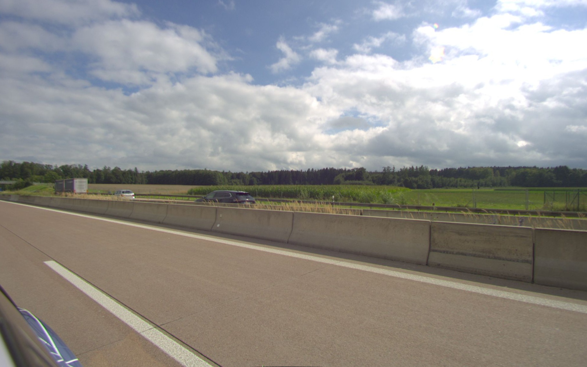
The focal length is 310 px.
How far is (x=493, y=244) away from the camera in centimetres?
513

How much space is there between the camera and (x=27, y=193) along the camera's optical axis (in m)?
36.8

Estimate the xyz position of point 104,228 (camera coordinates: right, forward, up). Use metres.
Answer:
(-6.99, 11.55, -1.69)

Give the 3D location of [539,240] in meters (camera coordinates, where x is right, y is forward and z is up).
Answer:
(3.89, 4.74, -0.88)

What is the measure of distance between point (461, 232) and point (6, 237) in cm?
1271

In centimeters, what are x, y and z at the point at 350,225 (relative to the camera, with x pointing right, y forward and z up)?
(141, 701, -95)

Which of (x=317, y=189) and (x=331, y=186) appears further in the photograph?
(x=331, y=186)

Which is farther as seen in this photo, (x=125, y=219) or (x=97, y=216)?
(x=97, y=216)

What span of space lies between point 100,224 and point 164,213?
2.74 metres

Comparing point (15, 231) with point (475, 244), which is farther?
point (15, 231)

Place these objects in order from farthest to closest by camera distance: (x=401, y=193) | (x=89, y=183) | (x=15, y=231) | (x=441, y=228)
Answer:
(x=89, y=183), (x=401, y=193), (x=15, y=231), (x=441, y=228)

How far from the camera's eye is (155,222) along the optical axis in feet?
42.7

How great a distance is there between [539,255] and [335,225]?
3.74 m

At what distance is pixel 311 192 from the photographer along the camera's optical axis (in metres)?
51.5

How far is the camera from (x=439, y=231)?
5.75 m

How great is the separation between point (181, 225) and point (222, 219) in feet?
7.81

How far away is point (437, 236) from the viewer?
5.69m

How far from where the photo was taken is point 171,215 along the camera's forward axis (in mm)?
12417

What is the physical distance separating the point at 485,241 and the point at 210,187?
72.6 meters

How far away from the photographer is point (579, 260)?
4.41 metres

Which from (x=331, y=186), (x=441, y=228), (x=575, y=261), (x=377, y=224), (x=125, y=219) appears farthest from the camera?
(x=331, y=186)

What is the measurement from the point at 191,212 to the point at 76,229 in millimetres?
4292

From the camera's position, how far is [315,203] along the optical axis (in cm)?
851
